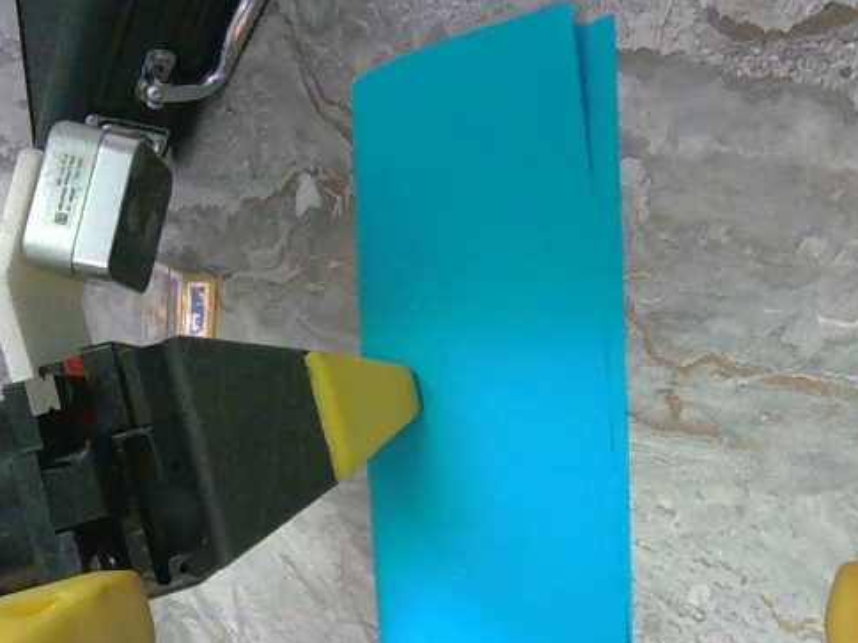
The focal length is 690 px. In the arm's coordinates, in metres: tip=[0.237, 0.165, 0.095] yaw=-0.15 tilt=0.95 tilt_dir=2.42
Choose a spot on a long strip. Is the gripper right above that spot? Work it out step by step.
Long strip: pixel (490, 394)
Where the gripper would land: (780, 504)
Offset right in the picture ~ -0.081 m
Offset up in the picture ~ 0.021 m
Picture right, in the arm's axes = (cos(yaw), sin(yaw)) = (cos(-0.15), sin(-0.15)) = (0.989, -0.149)
Picture up, in the arm's axes = (-sin(yaw), cos(yaw)) = (0.149, 0.989)
Move = offset right * picture right + offset up * picture up = -0.081 * (0.989, -0.149) + 0.021 * (0.149, 0.989) = (-0.077, 0.033) m
Goal = tip + move = (0.237, 0.165) + (-0.077, 0.033) = (0.160, 0.198) m
Distance to move = sqrt((-0.077)**2 + 0.033**2) = 0.084 m
Lined up (within 0.02 m)? 0.084 >= 0.02, so no
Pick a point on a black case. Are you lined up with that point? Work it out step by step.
Black case: pixel (110, 4)
Where the gripper would land: (780, 504)
Offset right in the picture ~ -0.255 m
Offset up in the picture ~ 0.187 m
Picture right, in the arm's axes = (cos(yaw), sin(yaw)) = (cos(-0.15), sin(-0.15)) = (0.989, -0.149)
Picture up, in the arm's axes = (-sin(yaw), cos(yaw)) = (0.149, 0.989)
Move = offset right * picture right + offset up * picture up = -0.255 * (0.989, -0.149) + 0.187 * (0.149, 0.989) = (-0.224, 0.223) m
Goal = tip + move = (0.237, 0.165) + (-0.224, 0.223) = (0.013, 0.388) m
Distance to move = sqrt((-0.224)**2 + 0.223**2) = 0.316 m
Lined up (within 0.02 m)? 0.316 >= 0.02, so no
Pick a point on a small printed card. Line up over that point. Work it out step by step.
Small printed card: pixel (195, 302)
Where the gripper would land: (780, 504)
Offset right in the picture ~ -0.306 m
Offset up in the picture ~ 0.063 m
Picture right, in the arm's axes = (cos(yaw), sin(yaw)) = (cos(-0.15), sin(-0.15)) = (0.989, -0.149)
Picture up, in the arm's axes = (-sin(yaw), cos(yaw)) = (0.149, 0.989)
Move = offset right * picture right + offset up * picture up = -0.306 * (0.989, -0.149) + 0.063 * (0.149, 0.989) = (-0.293, 0.108) m
Goal = tip + move = (0.237, 0.165) + (-0.293, 0.108) = (-0.056, 0.273) m
Distance to move = sqrt((-0.293)**2 + 0.108**2) = 0.312 m
Lined up before the move (within 0.02 m)? 0.312 >= 0.02, so no
